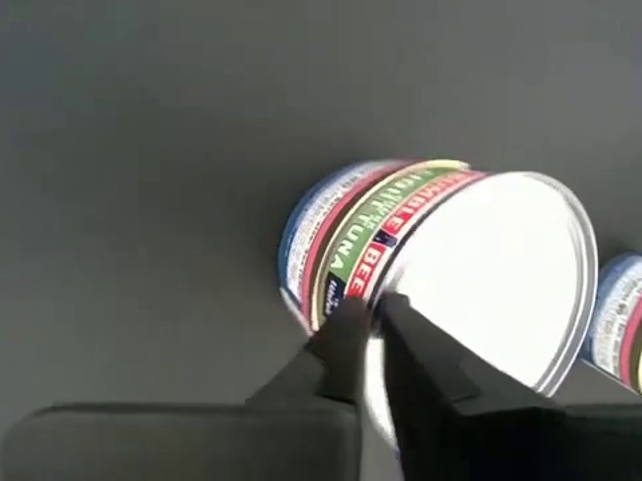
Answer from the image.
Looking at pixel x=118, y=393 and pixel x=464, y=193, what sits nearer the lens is pixel x=464, y=193.
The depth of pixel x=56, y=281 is 0.139 metres.
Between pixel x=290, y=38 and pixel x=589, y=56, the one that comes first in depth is pixel x=290, y=38.
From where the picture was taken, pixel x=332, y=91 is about 0.161 metres away.
